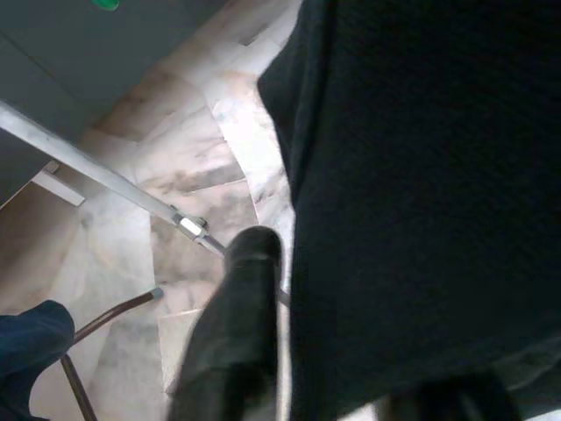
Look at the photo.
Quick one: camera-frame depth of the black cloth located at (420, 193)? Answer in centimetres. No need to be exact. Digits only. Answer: 6
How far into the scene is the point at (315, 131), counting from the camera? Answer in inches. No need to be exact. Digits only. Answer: 3
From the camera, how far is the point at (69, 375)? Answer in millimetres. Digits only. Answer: 712
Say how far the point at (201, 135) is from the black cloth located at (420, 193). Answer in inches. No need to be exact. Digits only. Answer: 43
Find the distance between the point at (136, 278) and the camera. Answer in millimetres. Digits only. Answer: 929
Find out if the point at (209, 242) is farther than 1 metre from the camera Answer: no
